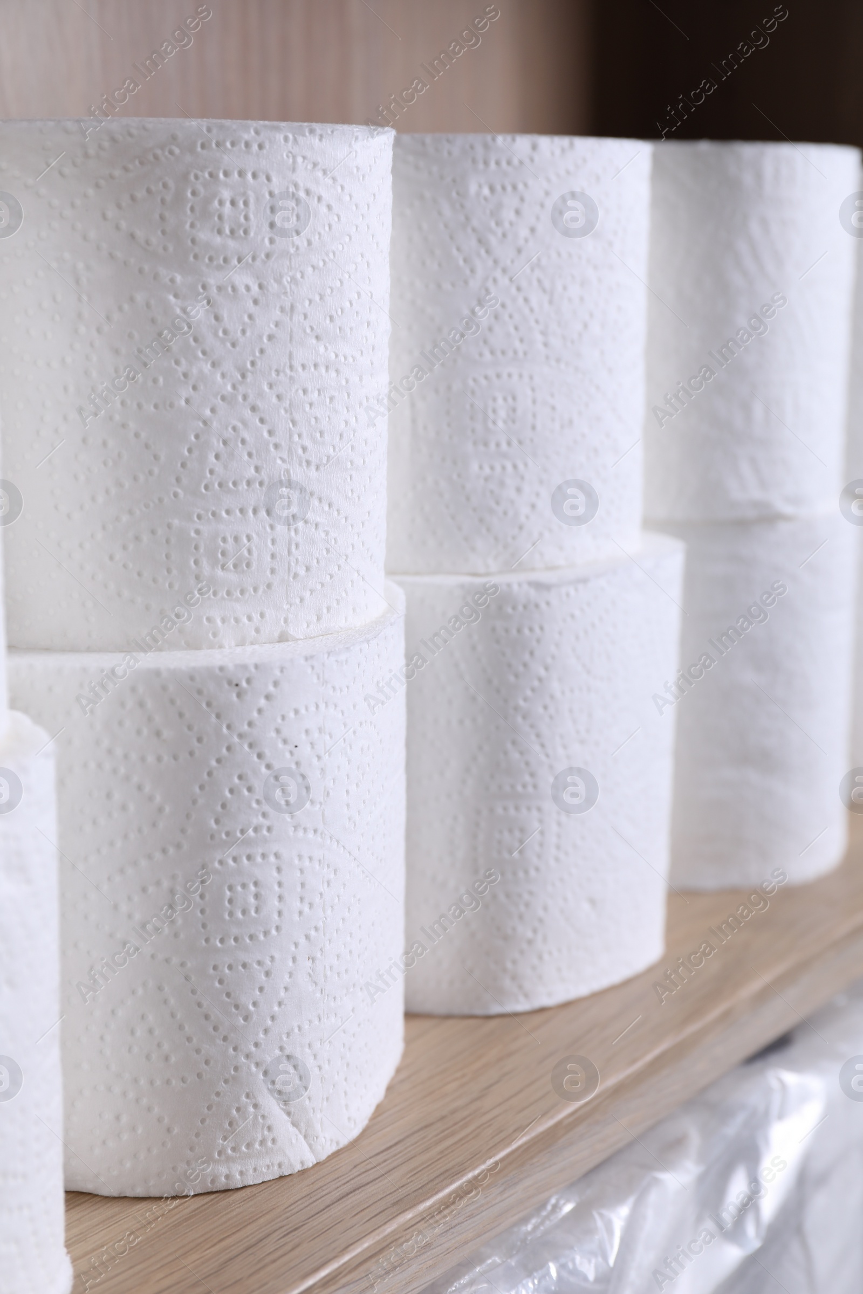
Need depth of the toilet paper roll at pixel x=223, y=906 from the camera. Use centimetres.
Around 37.6 cm
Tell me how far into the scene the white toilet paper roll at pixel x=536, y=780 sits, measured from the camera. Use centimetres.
Around 44.0 cm
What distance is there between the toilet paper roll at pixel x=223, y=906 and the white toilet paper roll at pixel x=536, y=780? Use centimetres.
Around 9.0 cm
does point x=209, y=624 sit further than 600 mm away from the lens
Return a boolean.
False
